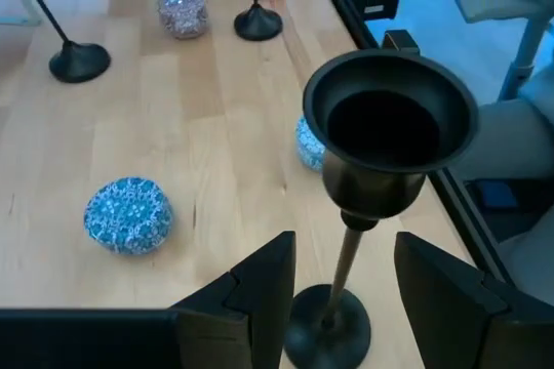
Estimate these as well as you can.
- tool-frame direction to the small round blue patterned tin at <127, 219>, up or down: Down.
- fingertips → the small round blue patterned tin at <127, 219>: 22.4 cm.
